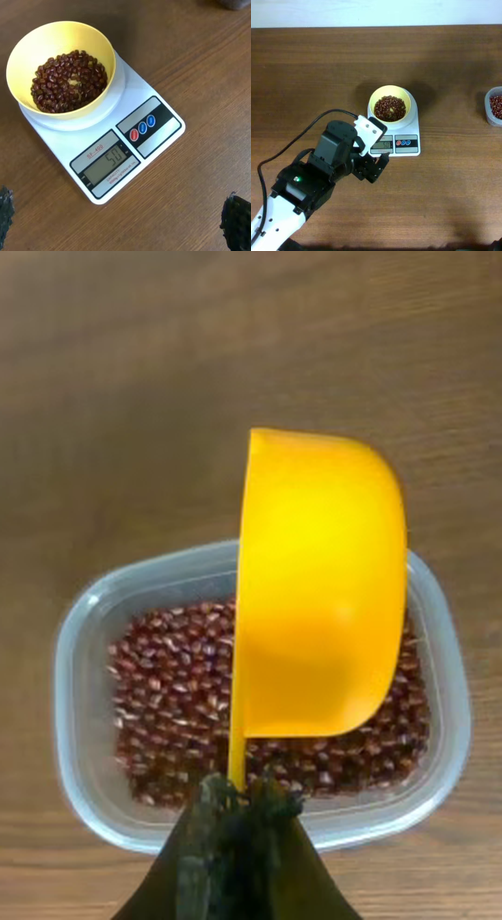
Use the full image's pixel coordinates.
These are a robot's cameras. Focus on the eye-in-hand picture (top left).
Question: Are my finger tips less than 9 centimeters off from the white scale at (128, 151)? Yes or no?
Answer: no

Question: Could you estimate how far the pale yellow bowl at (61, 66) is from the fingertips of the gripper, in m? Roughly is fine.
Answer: I estimate 0.23 meters.

